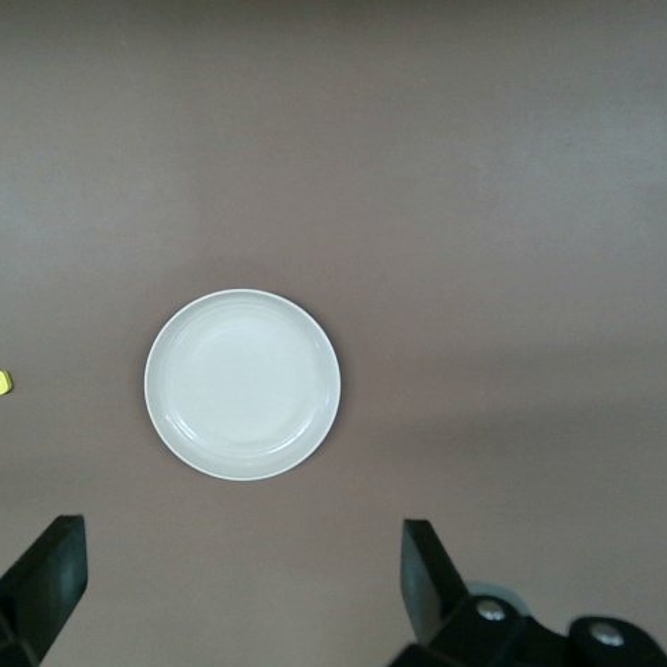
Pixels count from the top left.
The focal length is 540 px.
distance from fingertips to the empty beige plate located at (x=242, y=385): 0.40m.
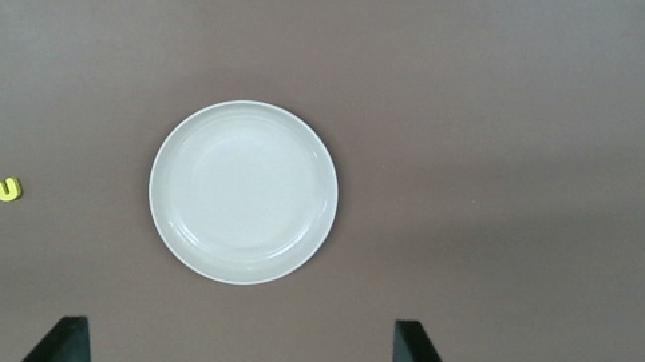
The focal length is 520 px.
distance from fingertips to the beige plate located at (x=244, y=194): 0.40m.
